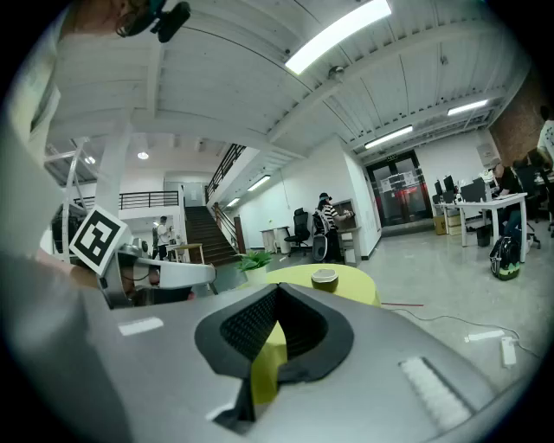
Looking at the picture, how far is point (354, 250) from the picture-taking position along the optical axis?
2.106 metres

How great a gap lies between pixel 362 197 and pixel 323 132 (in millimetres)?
1656

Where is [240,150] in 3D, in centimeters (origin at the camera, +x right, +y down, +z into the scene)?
(-109.0, -193.1, 331.3)

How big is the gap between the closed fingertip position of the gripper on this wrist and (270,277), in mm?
654

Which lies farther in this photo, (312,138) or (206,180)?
(206,180)

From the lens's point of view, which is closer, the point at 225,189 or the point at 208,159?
the point at 225,189

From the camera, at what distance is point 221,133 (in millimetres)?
1745

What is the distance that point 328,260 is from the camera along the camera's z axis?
220.3 centimetres

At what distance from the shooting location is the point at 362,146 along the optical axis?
9.745ft

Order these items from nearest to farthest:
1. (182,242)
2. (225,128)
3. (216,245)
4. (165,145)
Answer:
(225,128), (182,242), (216,245), (165,145)

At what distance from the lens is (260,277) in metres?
0.566

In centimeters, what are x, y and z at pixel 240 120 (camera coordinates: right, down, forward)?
(-64.8, -163.7, 181.6)

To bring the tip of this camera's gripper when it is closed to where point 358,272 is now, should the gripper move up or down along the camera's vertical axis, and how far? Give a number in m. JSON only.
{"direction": "down", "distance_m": 0.177}

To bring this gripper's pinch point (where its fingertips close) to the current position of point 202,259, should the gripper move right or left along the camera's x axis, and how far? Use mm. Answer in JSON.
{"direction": "left", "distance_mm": 1064}

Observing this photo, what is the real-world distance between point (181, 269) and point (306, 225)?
310.4cm

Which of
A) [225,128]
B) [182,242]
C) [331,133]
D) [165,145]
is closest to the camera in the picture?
[225,128]

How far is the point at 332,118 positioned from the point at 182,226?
403.9 centimetres

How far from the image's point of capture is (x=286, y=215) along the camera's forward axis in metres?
3.811

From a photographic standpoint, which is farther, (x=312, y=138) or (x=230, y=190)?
(x=230, y=190)

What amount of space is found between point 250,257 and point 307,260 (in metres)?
2.140

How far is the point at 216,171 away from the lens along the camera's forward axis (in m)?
5.186

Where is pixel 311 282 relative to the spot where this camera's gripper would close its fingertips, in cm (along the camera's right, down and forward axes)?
(14.5, 22.1, 41.6)

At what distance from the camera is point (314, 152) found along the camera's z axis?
9.551 feet

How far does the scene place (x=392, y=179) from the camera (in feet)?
10.626

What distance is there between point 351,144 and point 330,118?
1.142 metres

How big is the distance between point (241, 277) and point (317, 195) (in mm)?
2405

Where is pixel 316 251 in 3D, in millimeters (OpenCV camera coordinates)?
(667, 579, 2259)
